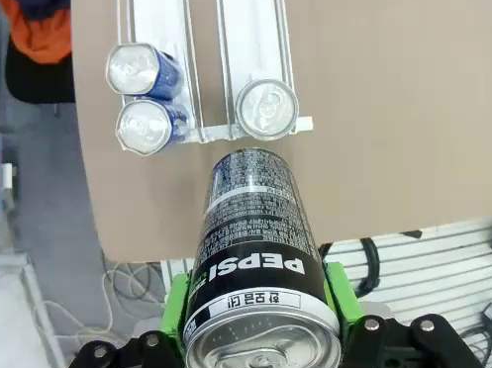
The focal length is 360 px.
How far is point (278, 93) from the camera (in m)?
0.302
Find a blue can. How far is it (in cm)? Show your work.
Location: (150, 124)
Edges: (147, 154), (157, 100)
Size in the image = sqrt((157 - 147)^2 + (154 - 100)^2) = 55 px
Physical size ≈ 5.0 cm
Distance = focal length * physical size / size in the image = 360 * 5.0 / 55 = 32.7 cm
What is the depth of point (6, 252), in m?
1.426
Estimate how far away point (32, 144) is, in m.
1.342
